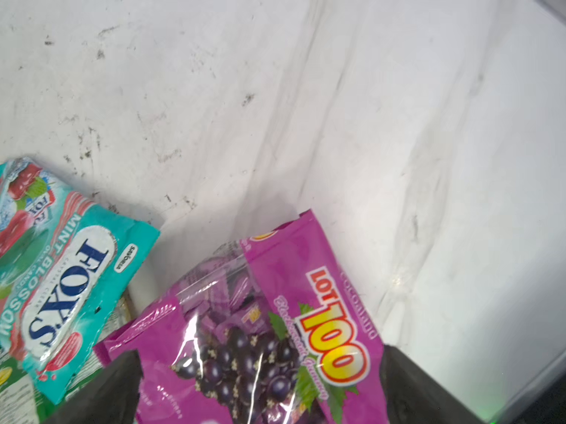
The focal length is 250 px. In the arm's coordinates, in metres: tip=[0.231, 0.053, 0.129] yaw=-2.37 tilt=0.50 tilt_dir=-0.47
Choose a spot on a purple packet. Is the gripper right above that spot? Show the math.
Purple packet: pixel (252, 310)
Spot straight below the gripper: (271, 304)
Offset right in the picture: about -0.011 m
Offset up in the picture: about -0.003 m
Picture right, in the arm's axes = (cos(yaw), sin(yaw)) = (cos(-2.37), sin(-2.37)) = (-0.717, -0.697)
Picture up, in the arm's axes = (-sin(yaw), cos(yaw)) = (0.697, -0.717)
Move = offset right * picture right + offset up * picture up = -0.011 * (-0.717, -0.697) + (-0.003) * (0.697, -0.717) = (0.006, 0.010) m
Target = tip + move = (0.231, 0.053) + (0.006, 0.010) = (0.237, 0.063) m
Length of the move = sqrt(0.006^2 + 0.010^2) = 0.012 m
Lined up (within 0.02 m)? 0.012 < 0.02, so yes
